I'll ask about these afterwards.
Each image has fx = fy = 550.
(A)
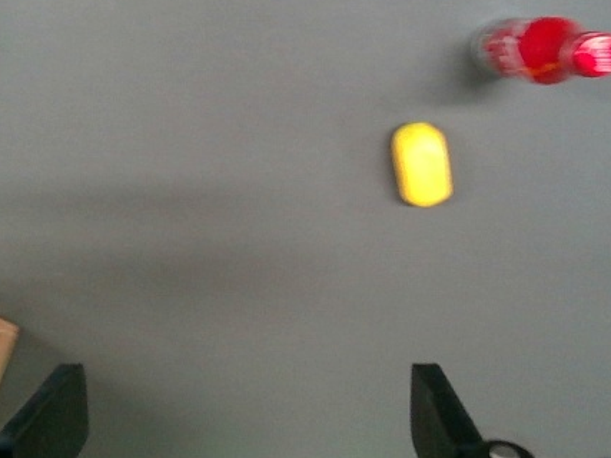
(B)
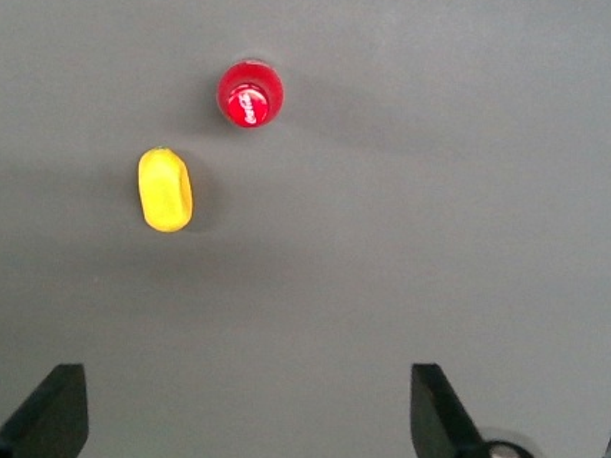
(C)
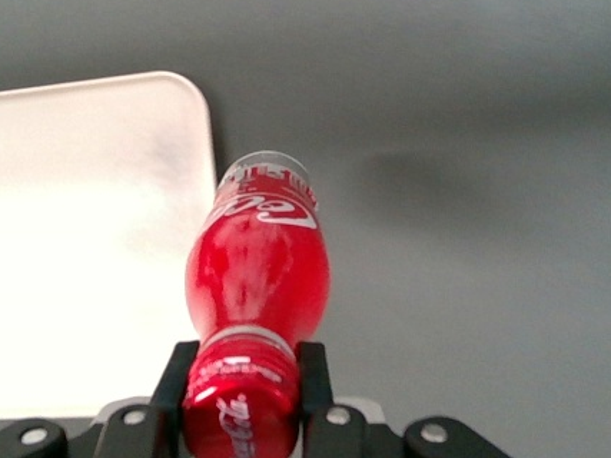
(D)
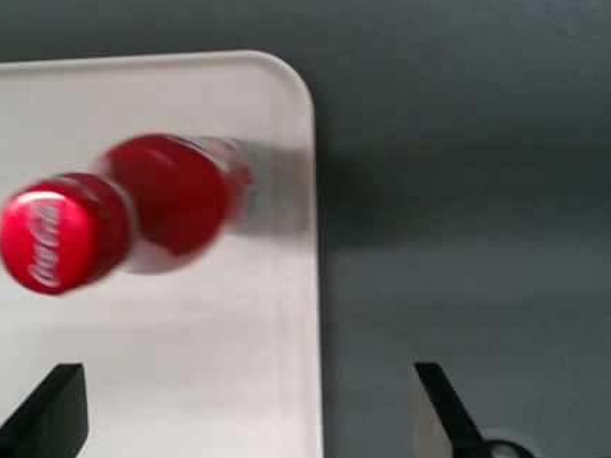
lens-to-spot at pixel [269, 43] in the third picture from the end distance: 50.7cm
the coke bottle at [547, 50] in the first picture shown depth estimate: 37.9cm
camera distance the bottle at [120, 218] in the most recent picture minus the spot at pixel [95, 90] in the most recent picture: -16.3cm
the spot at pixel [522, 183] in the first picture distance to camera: 55.7cm
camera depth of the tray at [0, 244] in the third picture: 43.1cm
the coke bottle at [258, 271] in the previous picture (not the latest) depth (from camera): 15.7cm
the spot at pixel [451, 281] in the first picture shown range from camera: 59.3cm
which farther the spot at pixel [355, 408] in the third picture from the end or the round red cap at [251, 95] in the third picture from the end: the spot at pixel [355, 408] in the third picture from the end
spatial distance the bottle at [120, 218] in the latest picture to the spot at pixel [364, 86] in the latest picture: 19.3cm
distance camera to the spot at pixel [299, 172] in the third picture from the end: 55.2cm
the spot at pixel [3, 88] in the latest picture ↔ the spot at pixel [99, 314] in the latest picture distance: 13.9cm
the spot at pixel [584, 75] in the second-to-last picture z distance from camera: 37.8cm
